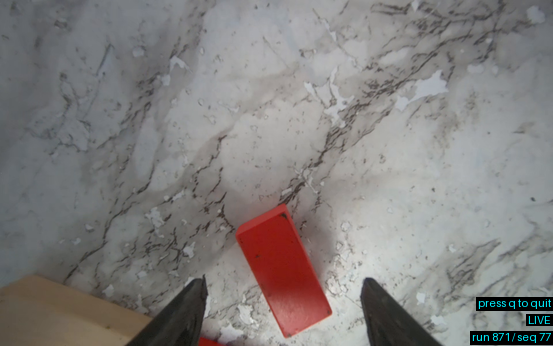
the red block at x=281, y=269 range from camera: 3.8 inches
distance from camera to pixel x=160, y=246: 4.4 inches
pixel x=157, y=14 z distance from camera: 4.0 inches
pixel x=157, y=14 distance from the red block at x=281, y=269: 5.5 inches
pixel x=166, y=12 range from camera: 4.0 inches
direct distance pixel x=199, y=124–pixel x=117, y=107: 1.7 inches
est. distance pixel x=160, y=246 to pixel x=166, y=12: 4.7 inches
